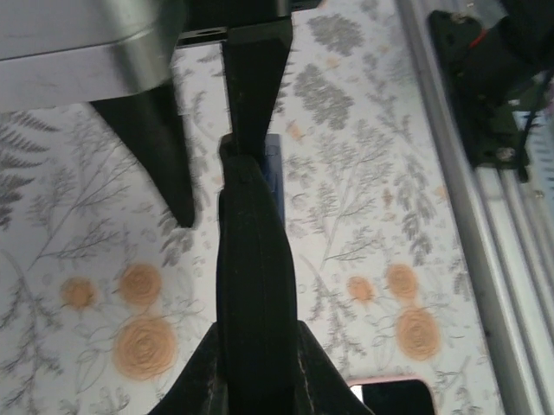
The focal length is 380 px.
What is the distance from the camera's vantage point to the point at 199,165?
294 millimetres

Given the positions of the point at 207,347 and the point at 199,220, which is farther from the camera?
the point at 199,220

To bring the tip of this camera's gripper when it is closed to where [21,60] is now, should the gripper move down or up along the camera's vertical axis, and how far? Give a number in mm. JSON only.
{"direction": "up", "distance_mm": 58}

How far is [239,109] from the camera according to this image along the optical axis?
4.90 inches

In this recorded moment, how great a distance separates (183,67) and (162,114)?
217mm

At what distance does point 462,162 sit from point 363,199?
12.2 cm

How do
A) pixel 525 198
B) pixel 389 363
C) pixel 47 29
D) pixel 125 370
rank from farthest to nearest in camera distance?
pixel 525 198 > pixel 389 363 > pixel 125 370 > pixel 47 29

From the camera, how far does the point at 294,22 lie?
38.6 centimetres

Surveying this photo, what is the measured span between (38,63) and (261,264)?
52 mm

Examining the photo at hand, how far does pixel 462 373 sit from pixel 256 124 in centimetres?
27.4

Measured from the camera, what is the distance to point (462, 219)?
35.8cm

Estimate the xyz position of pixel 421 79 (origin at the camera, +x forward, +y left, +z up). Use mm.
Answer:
(410, -154, 136)

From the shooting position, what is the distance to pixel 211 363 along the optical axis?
0.234ft

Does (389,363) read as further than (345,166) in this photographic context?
No

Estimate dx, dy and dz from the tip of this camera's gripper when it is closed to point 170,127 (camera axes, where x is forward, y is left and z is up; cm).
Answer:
(4.1, 3.5, 6.4)

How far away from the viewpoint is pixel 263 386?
6.7 cm

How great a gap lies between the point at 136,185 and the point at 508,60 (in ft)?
1.16

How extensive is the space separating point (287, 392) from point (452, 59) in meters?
0.44

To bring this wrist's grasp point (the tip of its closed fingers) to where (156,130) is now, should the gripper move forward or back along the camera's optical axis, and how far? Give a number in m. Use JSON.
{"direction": "forward", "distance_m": 0.034}

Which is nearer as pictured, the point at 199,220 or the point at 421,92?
the point at 199,220

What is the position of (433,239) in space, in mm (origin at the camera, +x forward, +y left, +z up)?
(336, -135, -28)

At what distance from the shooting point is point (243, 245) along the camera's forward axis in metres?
0.07

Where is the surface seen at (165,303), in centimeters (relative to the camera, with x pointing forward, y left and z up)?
(24.9, 7.6, -6.5)

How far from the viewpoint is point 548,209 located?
0.39 meters

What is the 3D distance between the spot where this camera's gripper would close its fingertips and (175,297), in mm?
172

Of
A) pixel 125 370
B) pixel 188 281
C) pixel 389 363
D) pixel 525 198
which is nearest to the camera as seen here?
pixel 125 370

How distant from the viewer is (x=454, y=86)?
0.40 meters
